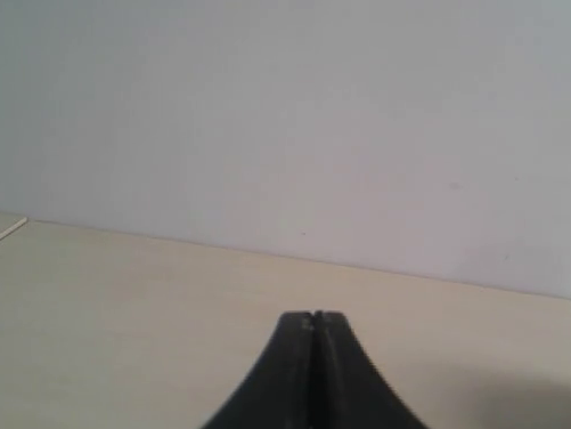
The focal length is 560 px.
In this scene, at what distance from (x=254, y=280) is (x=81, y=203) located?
252mm

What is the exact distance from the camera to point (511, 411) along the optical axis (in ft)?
1.559

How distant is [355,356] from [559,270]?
680 millimetres

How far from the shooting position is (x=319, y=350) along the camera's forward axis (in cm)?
9.7

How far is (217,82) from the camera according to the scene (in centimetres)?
65.1

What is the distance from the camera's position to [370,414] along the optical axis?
0.257 ft

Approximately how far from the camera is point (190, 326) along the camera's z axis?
54.6cm

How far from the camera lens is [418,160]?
65.8 cm

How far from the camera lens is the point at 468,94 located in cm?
62.3

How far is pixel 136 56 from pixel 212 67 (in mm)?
88

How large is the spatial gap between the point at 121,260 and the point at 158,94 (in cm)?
19.9

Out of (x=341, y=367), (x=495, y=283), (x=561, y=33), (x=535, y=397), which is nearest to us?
(x=341, y=367)

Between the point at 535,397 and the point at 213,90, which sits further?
the point at 213,90

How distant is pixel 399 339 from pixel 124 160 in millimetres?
391

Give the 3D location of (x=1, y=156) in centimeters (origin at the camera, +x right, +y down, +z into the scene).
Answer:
(-35.0, -7.2, 71.6)

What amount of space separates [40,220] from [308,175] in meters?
0.352

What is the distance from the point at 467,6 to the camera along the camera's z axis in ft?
1.934

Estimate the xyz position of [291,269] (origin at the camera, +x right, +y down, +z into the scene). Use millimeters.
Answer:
(7, 68, 688)

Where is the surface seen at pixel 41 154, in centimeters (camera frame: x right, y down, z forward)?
(-29.9, -7.4, 70.9)

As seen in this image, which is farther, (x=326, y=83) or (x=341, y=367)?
(x=326, y=83)

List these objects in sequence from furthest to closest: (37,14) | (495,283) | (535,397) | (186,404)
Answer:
(495,283), (37,14), (535,397), (186,404)

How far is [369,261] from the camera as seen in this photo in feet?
2.341

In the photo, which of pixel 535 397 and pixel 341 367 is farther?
pixel 535 397
